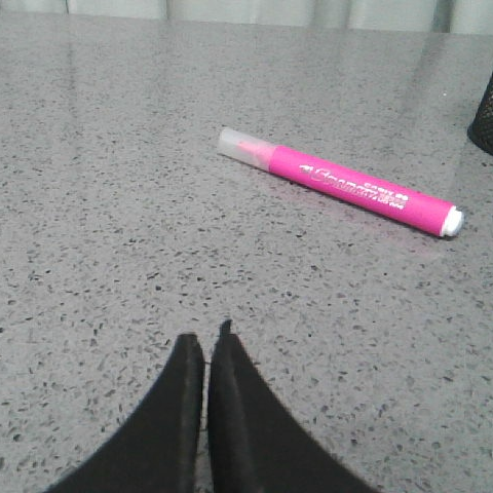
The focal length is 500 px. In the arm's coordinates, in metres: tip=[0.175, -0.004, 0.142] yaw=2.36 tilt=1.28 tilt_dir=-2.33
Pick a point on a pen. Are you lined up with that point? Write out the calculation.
Pen: pixel (430, 215)
Going straight down, the gripper lands at: (207, 465)
Gap right in the picture: about 0.101 m
Gap up in the picture: about 0.117 m
Picture right, in the arm's axes = (cos(yaw), sin(yaw)) = (cos(2.36), sin(2.36)) = (-0.710, 0.704)
Picture up, in the arm's axes = (-sin(yaw), cos(yaw)) = (-0.704, -0.710)
Move = gap right * picture right + gap up * picture up = 0.101 * (-0.710, 0.704) + 0.117 * (-0.704, -0.710) = (-0.154, -0.012) m
New position = tip + move = (0.175, -0.004) + (-0.154, -0.012) = (0.021, -0.016) m
Length of the move = sqrt((-0.154)^2 + (-0.012)^2) = 0.154 m
Lined up (within 0.02 m)? 0.154 >= 0.02, so no
